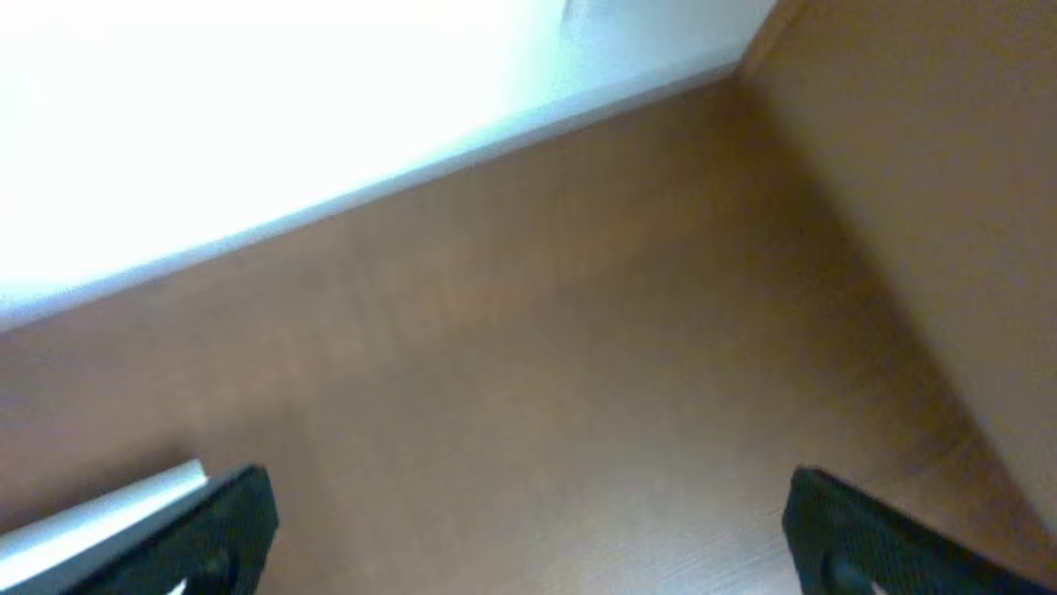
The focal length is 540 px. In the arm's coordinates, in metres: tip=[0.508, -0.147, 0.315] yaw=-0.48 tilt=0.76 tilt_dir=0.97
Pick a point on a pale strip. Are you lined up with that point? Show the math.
Pale strip: at (99, 513)
Going straight down, the gripper lands at: (473, 479)
Gap right in the picture ≈ -0.238 m
Gap up in the picture ≈ -0.024 m
Picture right, in the arm's axes = (cos(yaw), sin(yaw)) = (cos(-0.48), sin(-0.48)) = (0.887, -0.462)
Picture up, in the arm's axes = (-sin(yaw), cos(yaw)) = (0.462, 0.887)
Move = gap right × picture right + gap up × picture up = -0.238 × (0.887, -0.462) + (-0.024) × (0.462, 0.887) = (-0.222, 0.089) m
New position = tip + move = (0.508, -0.147) + (-0.222, 0.089) = (0.286, -0.058) m
Distance to move = √((-0.222)² + 0.089²) = 0.239 m
Lined up (within 0.02 m)? 0.239 ≥ 0.02, so no
